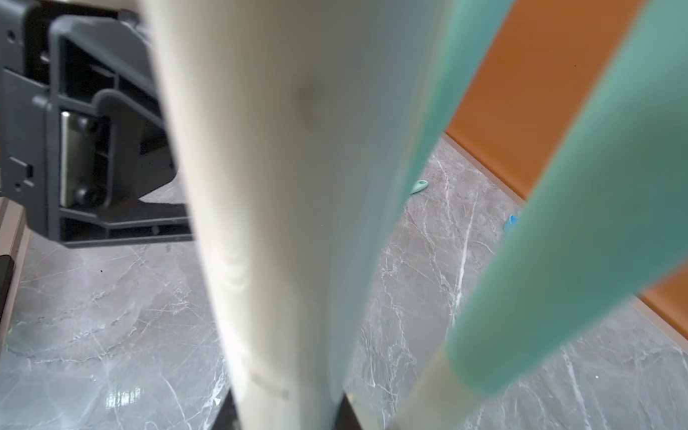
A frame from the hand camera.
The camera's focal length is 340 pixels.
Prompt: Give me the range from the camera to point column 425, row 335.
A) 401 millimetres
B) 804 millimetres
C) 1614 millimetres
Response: A

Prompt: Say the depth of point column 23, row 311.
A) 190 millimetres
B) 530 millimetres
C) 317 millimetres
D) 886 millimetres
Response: C

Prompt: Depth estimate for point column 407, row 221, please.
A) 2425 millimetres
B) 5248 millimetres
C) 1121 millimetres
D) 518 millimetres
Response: D

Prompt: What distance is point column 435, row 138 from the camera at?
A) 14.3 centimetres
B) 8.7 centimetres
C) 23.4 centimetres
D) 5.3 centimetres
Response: B

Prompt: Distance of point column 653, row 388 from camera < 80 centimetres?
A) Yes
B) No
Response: A

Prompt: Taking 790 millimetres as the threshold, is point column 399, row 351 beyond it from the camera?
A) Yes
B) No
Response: B

